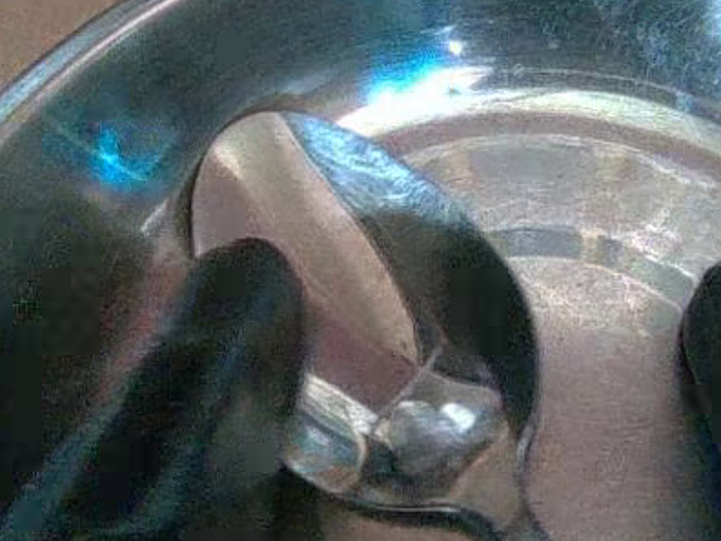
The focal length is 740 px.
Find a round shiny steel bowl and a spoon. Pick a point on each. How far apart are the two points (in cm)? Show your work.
Round shiny steel bowl: pixel (654, 90), depth ≈ 13.6 cm
Spoon: pixel (410, 421), depth ≈ 10.0 cm
Difference across the image ≈ 6.9 cm
Depth difference = 13.6 - 10.0 = 3.6 cm
Straight-line distance = sqrt(difference across the image^2 + depth difference^2) = sqrt(6.9^2 + 3.6^2) = 7.8 cm
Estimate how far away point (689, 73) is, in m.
0.135
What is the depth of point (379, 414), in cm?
10.1
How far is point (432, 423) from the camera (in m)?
0.099
